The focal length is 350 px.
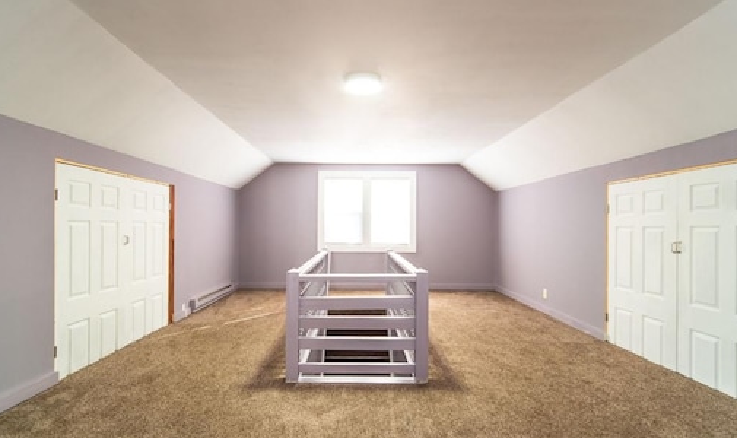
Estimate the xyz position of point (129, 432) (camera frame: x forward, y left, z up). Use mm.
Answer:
(1993, 1429, -1283)

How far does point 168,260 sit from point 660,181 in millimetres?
5446

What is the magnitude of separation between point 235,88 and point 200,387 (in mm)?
2528

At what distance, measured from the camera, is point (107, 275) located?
131 inches

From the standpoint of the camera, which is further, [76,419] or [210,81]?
[210,81]

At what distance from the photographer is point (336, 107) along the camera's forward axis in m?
3.68

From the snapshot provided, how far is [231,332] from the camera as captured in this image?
401 centimetres

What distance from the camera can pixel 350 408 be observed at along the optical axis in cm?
230

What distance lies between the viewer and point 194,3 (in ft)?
6.49

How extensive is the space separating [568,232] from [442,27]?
346cm

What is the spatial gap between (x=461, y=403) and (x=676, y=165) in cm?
277

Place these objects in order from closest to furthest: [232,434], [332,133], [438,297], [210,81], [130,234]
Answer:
[232,434], [210,81], [130,234], [332,133], [438,297]

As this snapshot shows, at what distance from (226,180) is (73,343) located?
3.50m

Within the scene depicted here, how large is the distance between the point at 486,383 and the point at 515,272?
3640mm

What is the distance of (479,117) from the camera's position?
399 centimetres

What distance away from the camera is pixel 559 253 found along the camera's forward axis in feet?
15.5

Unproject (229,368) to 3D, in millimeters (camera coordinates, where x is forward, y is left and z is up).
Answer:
(2966, 1217, -1323)

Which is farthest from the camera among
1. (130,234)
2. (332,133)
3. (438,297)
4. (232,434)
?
(438,297)

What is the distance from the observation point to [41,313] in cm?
257

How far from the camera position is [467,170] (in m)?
6.77

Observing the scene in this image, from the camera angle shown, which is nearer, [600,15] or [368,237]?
[600,15]

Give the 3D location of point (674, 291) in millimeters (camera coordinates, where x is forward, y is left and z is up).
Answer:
(2984, -2679, -641)

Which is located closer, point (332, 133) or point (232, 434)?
point (232, 434)
